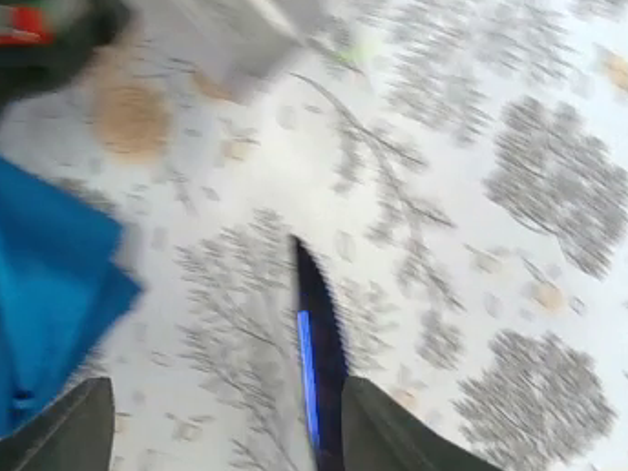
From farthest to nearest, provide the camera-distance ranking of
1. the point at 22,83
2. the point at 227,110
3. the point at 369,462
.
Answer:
the point at 227,110 > the point at 22,83 > the point at 369,462

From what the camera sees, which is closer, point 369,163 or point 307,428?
point 307,428

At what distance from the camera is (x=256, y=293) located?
0.906 feet

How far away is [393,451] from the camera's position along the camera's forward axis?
0.340ft

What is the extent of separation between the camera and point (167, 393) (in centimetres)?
26.4

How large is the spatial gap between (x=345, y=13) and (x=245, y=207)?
89 millimetres

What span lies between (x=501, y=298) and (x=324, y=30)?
128 mm

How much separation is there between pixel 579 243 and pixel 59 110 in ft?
0.700

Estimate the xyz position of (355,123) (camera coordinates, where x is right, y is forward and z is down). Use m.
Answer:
(0.016, 0.294, -0.044)

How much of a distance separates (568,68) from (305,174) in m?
0.119

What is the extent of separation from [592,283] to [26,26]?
0.770 feet

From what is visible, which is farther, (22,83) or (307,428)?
(307,428)

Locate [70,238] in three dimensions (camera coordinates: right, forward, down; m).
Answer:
(-0.088, 0.252, 0.001)

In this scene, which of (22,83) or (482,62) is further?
(482,62)

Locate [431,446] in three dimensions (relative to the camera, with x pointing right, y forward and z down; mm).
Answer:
(17, 105, 31)

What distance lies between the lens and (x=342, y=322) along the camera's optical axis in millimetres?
280

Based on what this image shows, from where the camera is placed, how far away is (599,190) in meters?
0.308

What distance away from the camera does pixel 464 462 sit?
9.8 centimetres

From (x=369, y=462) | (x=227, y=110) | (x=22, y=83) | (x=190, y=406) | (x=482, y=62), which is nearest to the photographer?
(x=369, y=462)

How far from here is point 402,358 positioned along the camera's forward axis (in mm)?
282

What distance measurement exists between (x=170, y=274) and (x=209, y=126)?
0.197ft

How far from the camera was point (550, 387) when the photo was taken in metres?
0.291

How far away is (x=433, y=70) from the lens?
0.303 m
